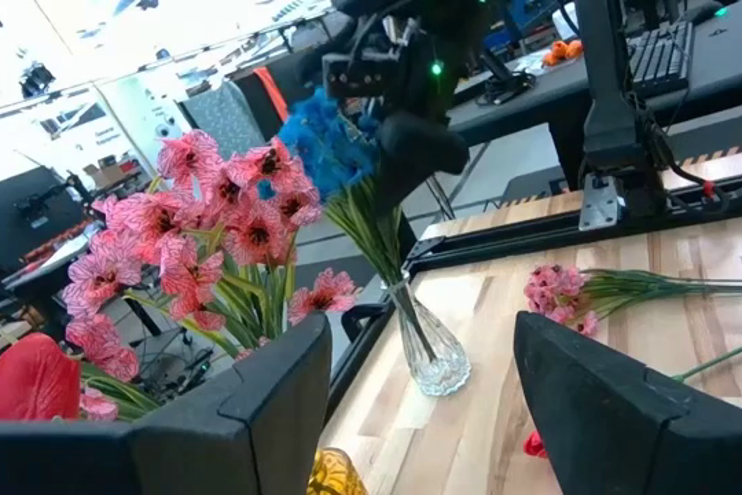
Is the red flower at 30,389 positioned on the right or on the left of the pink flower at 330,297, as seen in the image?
Left
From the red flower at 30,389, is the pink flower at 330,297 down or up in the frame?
Up
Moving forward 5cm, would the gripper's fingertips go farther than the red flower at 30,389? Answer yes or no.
Yes
